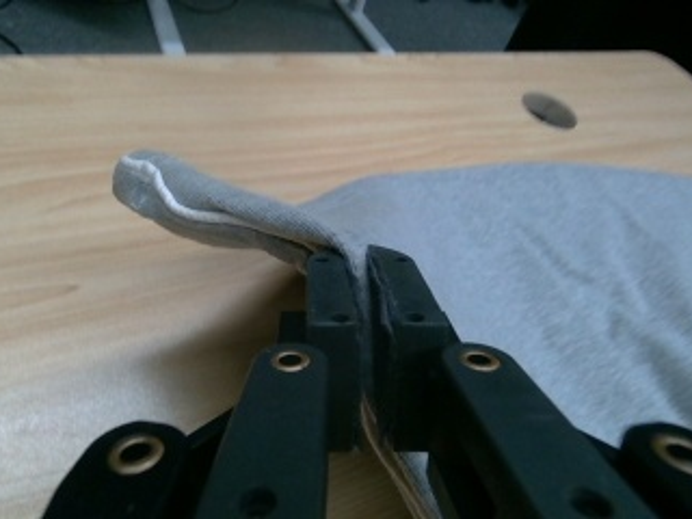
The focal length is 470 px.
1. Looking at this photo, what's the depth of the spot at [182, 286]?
0.211 m.
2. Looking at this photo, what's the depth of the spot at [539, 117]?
0.397 m.
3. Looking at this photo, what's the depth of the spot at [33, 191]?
0.219 m.
